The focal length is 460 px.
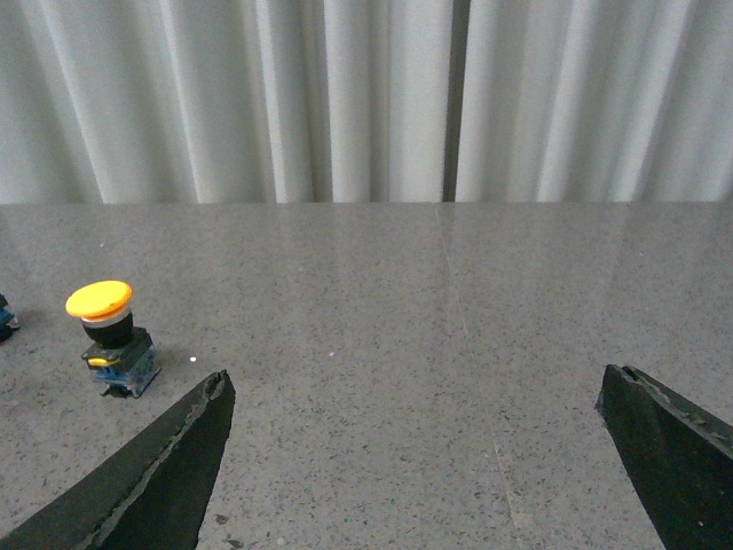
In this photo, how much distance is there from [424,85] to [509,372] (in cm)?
41.9

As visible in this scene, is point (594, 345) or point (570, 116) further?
point (570, 116)

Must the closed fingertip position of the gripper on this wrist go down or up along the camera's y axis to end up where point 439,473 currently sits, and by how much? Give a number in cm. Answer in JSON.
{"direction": "down", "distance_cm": 9.1}

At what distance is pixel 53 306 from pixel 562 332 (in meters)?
0.465

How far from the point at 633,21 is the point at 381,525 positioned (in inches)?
25.57

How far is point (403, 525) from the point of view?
0.784 ft

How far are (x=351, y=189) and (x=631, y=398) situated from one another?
0.607 m

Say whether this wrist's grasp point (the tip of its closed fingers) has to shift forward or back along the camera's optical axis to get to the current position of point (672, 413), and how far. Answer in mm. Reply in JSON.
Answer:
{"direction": "back", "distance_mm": 21}

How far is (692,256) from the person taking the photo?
1.647ft

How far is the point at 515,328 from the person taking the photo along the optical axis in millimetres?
390

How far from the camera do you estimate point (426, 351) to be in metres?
0.364

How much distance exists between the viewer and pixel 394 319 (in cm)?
40.3

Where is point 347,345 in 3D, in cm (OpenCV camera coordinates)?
(-1.6, 5.3, 37.1)

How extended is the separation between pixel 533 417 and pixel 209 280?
1.089 ft

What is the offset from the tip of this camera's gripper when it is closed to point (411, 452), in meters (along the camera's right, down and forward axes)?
(0.020, 0.083, 0.179)

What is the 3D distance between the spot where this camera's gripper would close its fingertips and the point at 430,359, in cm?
26.2

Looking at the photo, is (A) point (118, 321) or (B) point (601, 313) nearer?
(A) point (118, 321)

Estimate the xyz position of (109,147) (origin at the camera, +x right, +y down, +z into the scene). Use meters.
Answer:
(-0.365, -0.189, 0.641)

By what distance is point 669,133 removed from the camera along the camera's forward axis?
63.7 centimetres

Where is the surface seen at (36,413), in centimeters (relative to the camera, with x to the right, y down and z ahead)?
(-22.7, 9.1, 31.0)

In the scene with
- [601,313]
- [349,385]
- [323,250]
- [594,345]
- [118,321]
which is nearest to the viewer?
[118,321]

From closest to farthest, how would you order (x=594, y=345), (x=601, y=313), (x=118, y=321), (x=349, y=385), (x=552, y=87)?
1. (x=118, y=321)
2. (x=349, y=385)
3. (x=594, y=345)
4. (x=601, y=313)
5. (x=552, y=87)

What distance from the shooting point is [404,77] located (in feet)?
1.978

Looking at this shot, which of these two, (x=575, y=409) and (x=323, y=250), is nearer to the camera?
(x=575, y=409)

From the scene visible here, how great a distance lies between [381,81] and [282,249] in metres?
0.277

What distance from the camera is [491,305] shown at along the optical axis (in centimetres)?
42.2

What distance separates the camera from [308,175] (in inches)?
26.75
